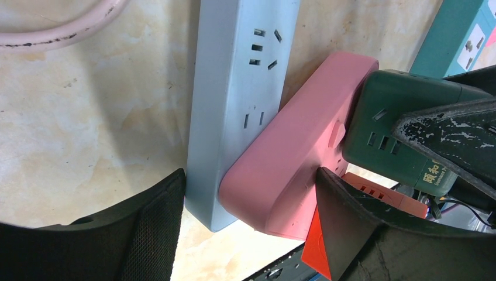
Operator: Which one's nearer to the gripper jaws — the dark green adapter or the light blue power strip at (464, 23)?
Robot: the dark green adapter
